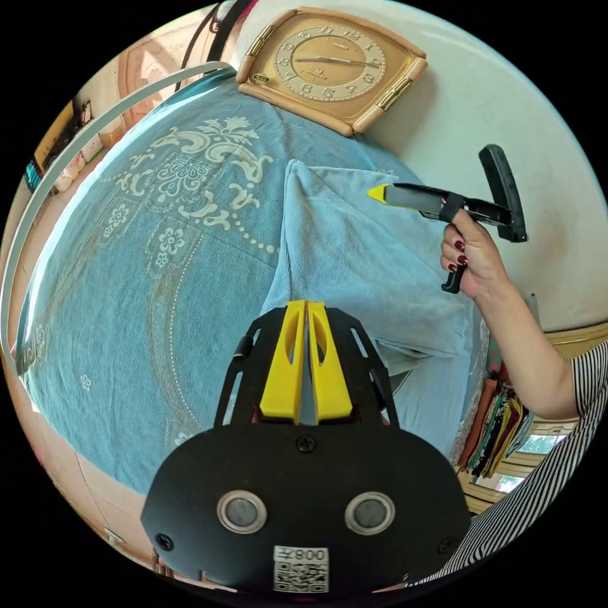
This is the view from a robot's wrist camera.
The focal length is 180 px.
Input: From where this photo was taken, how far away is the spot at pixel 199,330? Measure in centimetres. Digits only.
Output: 28.0
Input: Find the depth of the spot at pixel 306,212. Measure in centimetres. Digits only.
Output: 35.0
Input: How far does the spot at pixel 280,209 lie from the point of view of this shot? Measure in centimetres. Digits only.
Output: 35.3
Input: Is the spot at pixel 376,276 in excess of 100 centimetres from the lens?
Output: No
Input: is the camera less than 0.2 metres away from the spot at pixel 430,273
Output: No
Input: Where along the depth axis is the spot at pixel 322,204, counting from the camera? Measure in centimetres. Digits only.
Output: 37.7
